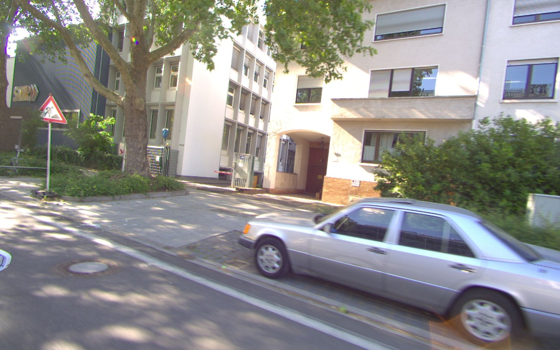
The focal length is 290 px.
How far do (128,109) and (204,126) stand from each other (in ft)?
42.5

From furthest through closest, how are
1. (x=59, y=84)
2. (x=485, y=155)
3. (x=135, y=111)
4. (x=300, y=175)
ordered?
(x=59, y=84) → (x=300, y=175) → (x=135, y=111) → (x=485, y=155)

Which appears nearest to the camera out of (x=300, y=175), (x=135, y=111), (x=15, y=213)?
(x=15, y=213)

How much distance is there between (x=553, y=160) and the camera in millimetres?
8736

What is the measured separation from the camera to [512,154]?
8682 mm

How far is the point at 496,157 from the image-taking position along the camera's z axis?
9204 millimetres

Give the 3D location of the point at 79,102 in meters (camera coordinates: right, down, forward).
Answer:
(-18.32, -7.04, 26.17)

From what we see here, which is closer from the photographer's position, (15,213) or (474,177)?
(15,213)

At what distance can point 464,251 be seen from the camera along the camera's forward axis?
3.83m

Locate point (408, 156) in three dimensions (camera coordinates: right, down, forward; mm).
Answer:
(4891, -973, 11093)

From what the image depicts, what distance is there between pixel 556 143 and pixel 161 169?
71.7ft

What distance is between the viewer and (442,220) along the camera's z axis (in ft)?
12.1

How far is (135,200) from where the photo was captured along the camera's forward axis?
32.6ft

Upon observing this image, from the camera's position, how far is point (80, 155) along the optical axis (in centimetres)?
2080

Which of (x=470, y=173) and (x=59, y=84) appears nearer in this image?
(x=470, y=173)

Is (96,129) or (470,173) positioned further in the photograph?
(96,129)

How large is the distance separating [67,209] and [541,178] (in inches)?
539

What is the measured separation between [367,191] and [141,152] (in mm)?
10673

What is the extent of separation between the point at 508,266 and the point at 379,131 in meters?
12.6

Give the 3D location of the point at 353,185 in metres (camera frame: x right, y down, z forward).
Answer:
(3.82, 0.13, 15.22)

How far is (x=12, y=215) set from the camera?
21.1 ft

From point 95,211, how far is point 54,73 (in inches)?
1152

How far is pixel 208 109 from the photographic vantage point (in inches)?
945
